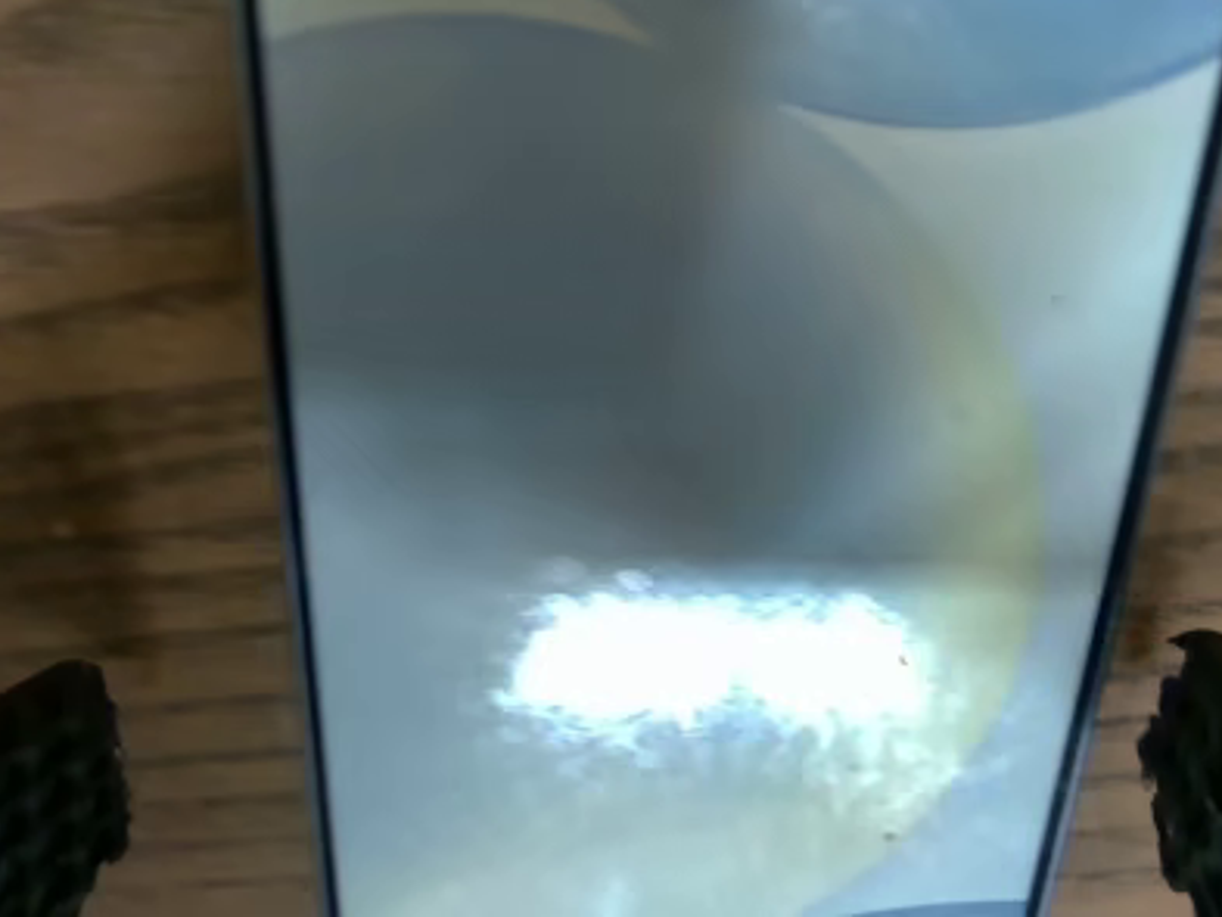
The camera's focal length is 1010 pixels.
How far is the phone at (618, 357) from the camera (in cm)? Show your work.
Real span ≈ 7.8 cm
Edge pixels: (272, 357), (1176, 357)
Span in the image = 1176 − 272 = 904 px
Distance = focal length × real span ÷ span in the image = 1010 × 7.8 ÷ 904 = 8.7 cm
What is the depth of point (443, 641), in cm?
9.5
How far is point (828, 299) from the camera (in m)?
0.084
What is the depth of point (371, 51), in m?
0.077
